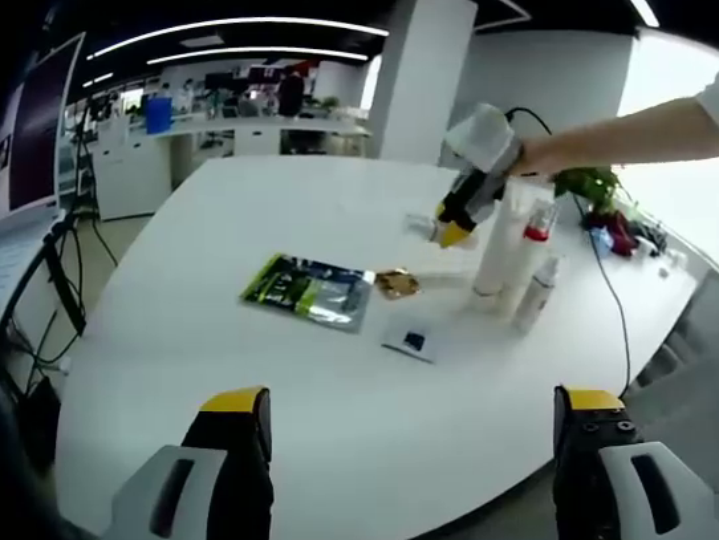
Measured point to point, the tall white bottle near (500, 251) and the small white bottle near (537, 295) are 7 centimetres apart.
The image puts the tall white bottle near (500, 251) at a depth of 31 centimetres.
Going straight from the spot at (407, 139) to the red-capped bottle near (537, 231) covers 268 centimetres.
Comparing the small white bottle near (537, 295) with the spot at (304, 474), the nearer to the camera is the spot at (304, 474).
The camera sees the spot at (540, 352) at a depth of 30 centimetres.
